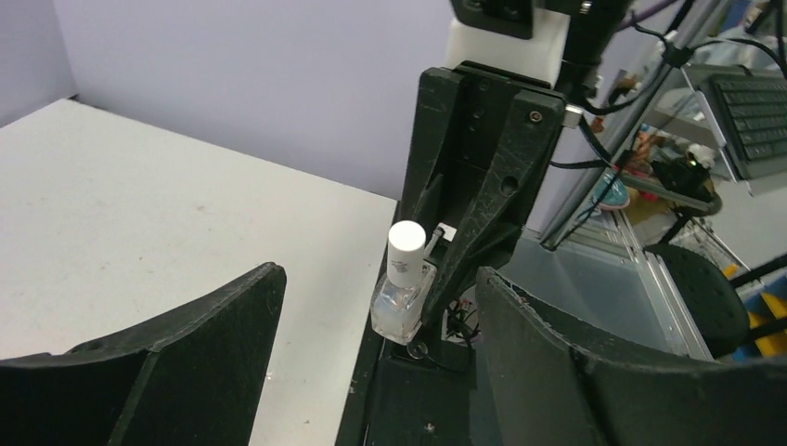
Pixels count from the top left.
<question>Let me know whether the white cap located at (x=406, y=234) exceeds 2.9 centimetres in width.</question>
<answer>no</answer>
<question>What's the camera's distance to the bottle? (Unit: cm) A rough figure will do. Spell it out.</question>
<answer>eighteen centimetres</answer>
<question>Find the depth of the white cap located at (x=406, y=234). (Unit: cm) A rough figure will do. Spell it out.</question>
<answer>sixteen centimetres</answer>
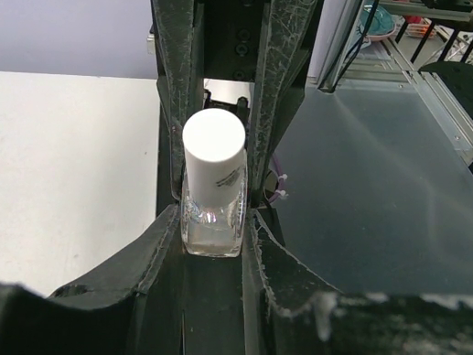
<question>What's the camera's distance to the white cap located at (x=212, y=132)? (Unit: cm) A rough figure will do. Spell it out.</question>
<answer>ten centimetres</answer>
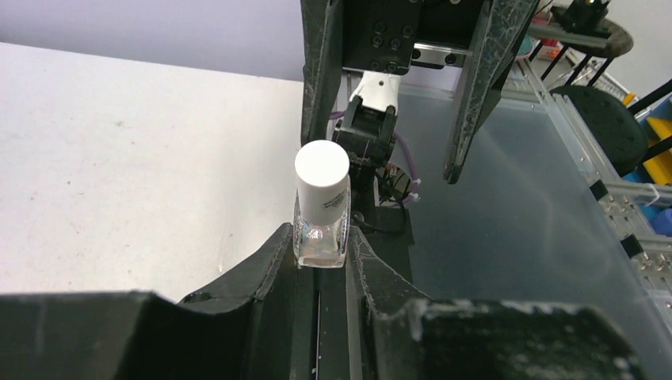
<question>What's the camera's distance to the white cap? (Unit: cm) A rough figure will do. Spell it out.</question>
<answer>ten centimetres</answer>
